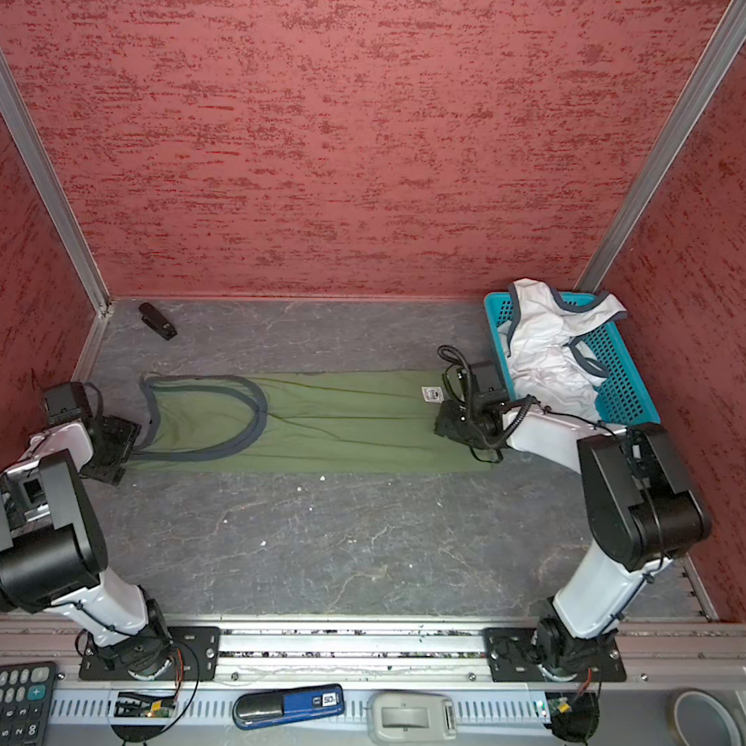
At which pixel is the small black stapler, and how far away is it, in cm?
(149, 314), 117.1 cm
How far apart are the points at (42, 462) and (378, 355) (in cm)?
76.4
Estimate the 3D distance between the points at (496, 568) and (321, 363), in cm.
52.8
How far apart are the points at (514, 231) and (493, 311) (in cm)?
18.9
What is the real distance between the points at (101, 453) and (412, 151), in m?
0.777
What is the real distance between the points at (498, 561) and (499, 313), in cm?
53.8
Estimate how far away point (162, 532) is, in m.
0.874
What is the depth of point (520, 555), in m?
0.862
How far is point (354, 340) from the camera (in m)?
1.169
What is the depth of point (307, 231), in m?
1.113
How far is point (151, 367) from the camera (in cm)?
110.8
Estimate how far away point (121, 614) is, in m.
0.590
